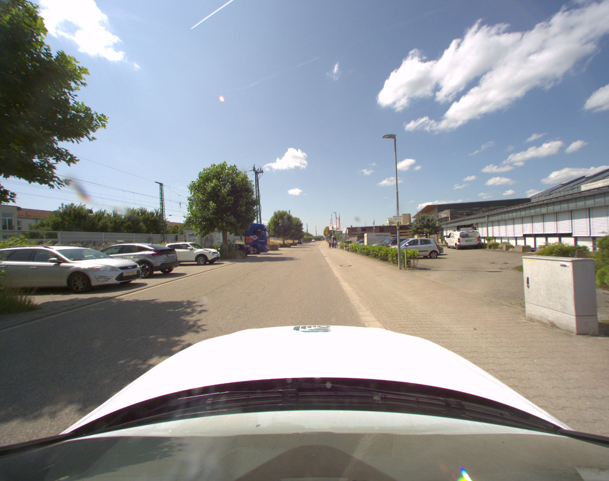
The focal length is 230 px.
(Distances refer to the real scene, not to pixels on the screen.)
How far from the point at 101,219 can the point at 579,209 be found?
5136 cm

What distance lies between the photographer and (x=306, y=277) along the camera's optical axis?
9.58 m

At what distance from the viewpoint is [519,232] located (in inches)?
697

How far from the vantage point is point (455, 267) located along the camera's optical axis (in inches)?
438

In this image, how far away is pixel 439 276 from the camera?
8.77 meters

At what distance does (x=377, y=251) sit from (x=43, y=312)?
15772 millimetres

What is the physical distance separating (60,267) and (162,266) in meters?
3.41

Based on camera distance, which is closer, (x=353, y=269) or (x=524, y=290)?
(x=524, y=290)

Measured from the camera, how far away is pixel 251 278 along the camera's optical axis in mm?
9452

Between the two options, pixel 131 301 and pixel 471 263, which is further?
pixel 471 263

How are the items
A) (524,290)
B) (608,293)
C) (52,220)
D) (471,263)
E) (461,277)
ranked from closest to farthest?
(608,293) → (524,290) → (461,277) → (471,263) → (52,220)

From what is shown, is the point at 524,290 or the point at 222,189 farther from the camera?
the point at 222,189

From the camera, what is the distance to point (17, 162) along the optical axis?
517 cm

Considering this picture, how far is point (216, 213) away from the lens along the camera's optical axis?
65.0 feet

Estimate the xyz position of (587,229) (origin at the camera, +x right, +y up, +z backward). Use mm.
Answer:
(14626, 482, -11944)

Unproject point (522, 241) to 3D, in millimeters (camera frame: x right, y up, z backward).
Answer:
(16528, -178, -17623)

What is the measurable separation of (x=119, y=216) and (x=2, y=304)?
41.5m

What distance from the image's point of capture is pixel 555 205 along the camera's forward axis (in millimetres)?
13635

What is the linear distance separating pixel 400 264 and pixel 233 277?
7.85 meters

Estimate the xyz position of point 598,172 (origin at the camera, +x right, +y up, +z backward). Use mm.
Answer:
(27806, 6313, -21909)

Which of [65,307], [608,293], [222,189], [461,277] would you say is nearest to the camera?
[608,293]

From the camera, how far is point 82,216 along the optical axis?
32.4 m

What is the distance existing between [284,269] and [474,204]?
5804 cm
